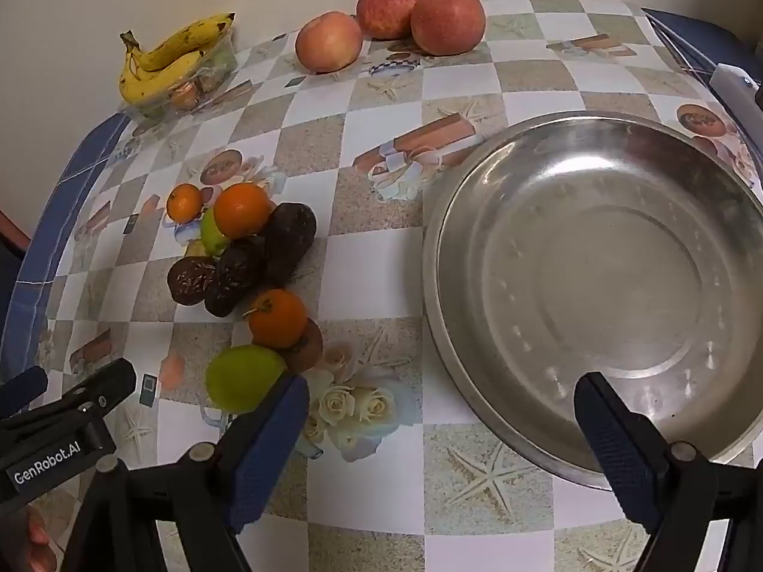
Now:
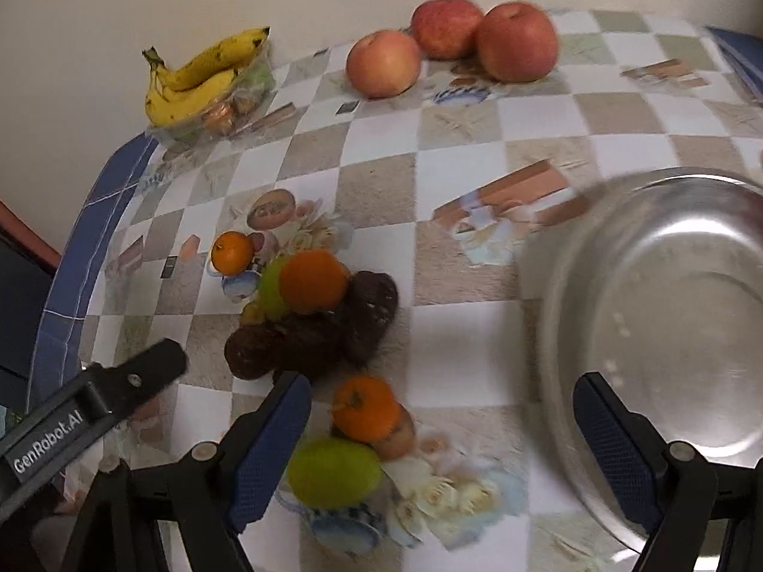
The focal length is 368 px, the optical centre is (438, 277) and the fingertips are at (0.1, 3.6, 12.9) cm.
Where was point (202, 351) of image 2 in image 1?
[152, 291]
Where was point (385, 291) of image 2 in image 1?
[303, 218]
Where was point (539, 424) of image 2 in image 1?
[430, 335]
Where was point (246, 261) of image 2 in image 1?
[196, 211]
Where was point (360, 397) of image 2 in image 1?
[271, 303]
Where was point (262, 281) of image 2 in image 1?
[203, 221]
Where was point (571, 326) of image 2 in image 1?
[458, 247]
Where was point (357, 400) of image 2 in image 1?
[268, 305]
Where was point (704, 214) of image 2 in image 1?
[603, 153]
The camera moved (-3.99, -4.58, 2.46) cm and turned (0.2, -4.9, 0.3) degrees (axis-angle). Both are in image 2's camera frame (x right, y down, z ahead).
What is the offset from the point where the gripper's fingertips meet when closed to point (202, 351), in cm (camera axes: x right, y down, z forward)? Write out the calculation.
Match in image 1: (152, 291)
Lens distortion: too large to triangulate
Estimated depth ≈ 25.1 cm
Right of the camera ≈ -19.3 cm
Down from the camera ≈ 6.0 cm
From the fingertips = (right, down, depth) − fingertips = (-19.3, 6.0, 25.1) − (0.1, 3.6, 12.9) = (-19.4, 2.4, 12.2) cm
Is that point where the fingertips would close? no
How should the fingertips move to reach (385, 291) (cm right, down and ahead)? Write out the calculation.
Match in image 1: (303, 218)
Lens distortion: small
With the camera's turn undone = (303, 218) rotated by (-0.2, 4.9, -0.3) degrees = (337, 221)
Parallax in y = 221 − 291 = -70 px
Pixels from centre = 221 − 277 = -56 px
Depth = (focal length × move down − pixels from centre × move ahead) / parallax = (368 × (-4.58) − (-56) × 2.46) / (-70) = (-1685.44 − (-137.76)) / (-70) = -1547.68 / (-70) = 22.1 cm
Right of the camera = (x − centre x) × depth / focal length = (385 − 438) × 22.1 / 368 = -3.2 cm
Down from the camera = (y − centre y) × depth / focal length = (291 − 277) × 22.1 / 368 = 0.8 cm
From the fingertips = (right, down, depth) − fingertips = (-3.2, 0.8, 22.1) − (0.1, 3.6, 12.9) = (-3.3, -2.8, 9.2) cm
Is that point where the fingertips would close? no
